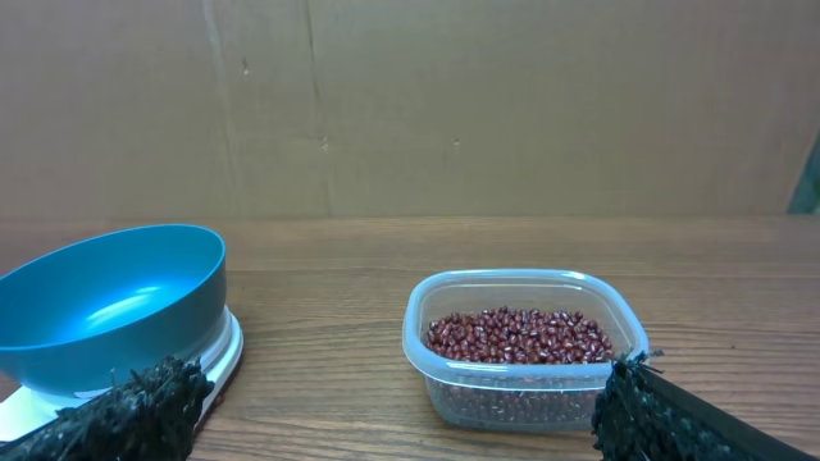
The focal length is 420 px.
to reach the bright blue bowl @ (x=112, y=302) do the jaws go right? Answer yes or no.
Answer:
no
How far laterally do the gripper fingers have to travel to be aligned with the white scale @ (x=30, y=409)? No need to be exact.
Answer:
28cm left, roughly.
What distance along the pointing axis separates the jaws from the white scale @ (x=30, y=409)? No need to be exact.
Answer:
I'd say 15cm.
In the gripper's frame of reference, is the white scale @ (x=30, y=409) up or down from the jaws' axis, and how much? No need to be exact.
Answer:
The up/down move of the end effector in its own frame that lines it up with the white scale @ (x=30, y=409) is 17cm down.
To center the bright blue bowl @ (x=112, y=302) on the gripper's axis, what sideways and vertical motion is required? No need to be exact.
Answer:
It's 27cm left and 14cm down in the gripper's frame.
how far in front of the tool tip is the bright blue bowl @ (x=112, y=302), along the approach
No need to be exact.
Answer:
24cm ahead.
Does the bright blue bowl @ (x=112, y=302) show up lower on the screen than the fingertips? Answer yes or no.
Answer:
No.
